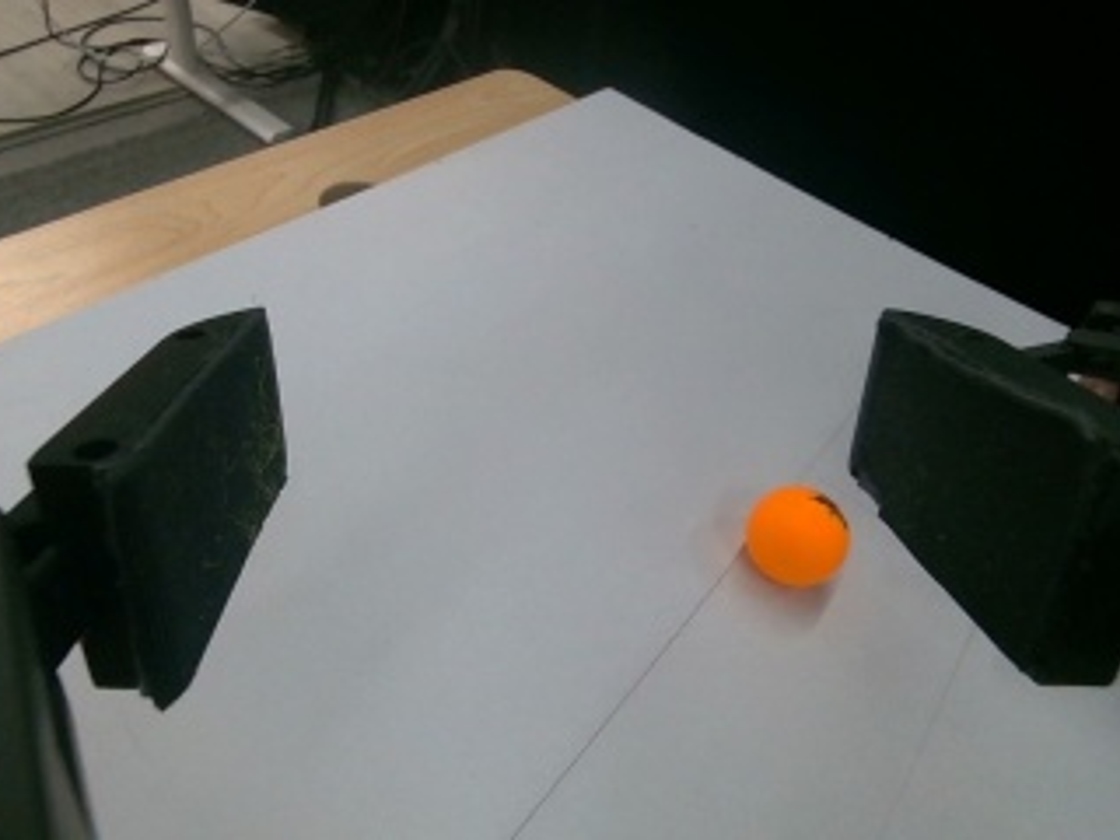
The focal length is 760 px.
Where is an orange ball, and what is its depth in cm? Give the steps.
Location: (796, 523)
Opposite edges: (762, 501), (833, 573)
Size in pixels = √((833 − 762)² + (573 − 501)²) = 101 px
Physical size ≈ 3.8 cm
Distance = focal length × physical size ÷ size in pixels = 760 × 3.8 ÷ 101 = 28.6 cm
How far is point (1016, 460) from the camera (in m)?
0.079
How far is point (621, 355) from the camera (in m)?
0.400
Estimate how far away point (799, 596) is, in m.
0.316
